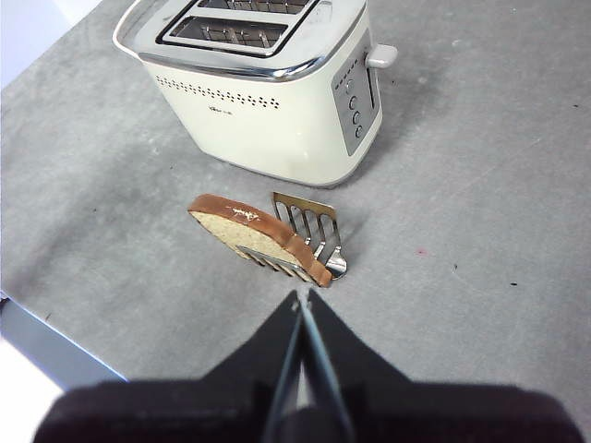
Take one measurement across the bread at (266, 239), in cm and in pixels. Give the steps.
True size ≈ 13.2 cm
Edge pixels: (190, 207), (320, 263)
Size in the image = √((320 - 190)² + (263 - 207)²) = 142 px
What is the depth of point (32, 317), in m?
0.517
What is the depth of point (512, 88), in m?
0.519
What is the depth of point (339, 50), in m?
0.373
